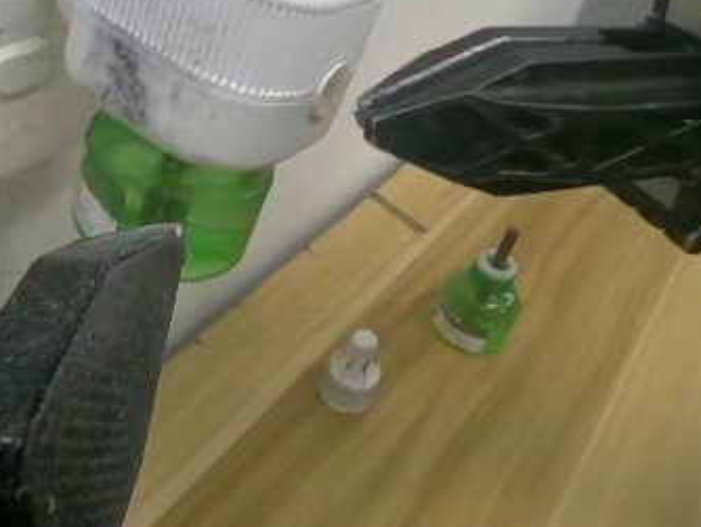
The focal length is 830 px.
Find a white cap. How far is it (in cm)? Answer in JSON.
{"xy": [225, 9], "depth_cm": 14.7}
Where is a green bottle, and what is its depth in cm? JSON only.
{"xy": [133, 183], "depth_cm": 17.6}
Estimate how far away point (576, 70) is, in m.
0.155
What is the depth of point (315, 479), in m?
0.364
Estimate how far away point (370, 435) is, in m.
0.393
